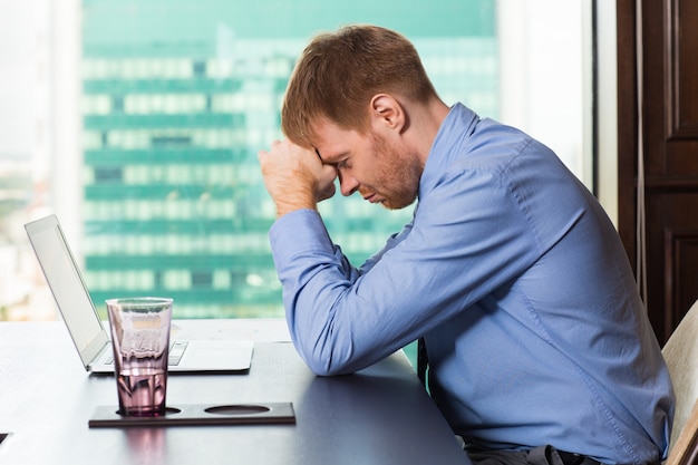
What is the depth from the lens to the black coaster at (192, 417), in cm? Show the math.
Edge pixels: (91, 417), (295, 413)
True span across the line of sight ≈ 24.2 cm
Span in pixels = √((295 − 91)² + (417 − 413)²) = 204 px
Focal length ≈ 1780 px
Distance from the camera = focal length × true span ÷ span in pixels = 1780 × 24.2 ÷ 204 = 211.2 cm
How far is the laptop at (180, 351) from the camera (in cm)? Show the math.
Edge pixels: (24, 225), (248, 370)
True span across the line of sight ≈ 38.8 cm
Span in pixels = √((248 − 24)² + (370 − 225)²) = 267 px
Distance from the camera = focal length × true span ÷ span in pixels = 1780 × 38.8 ÷ 267 = 258.7 cm
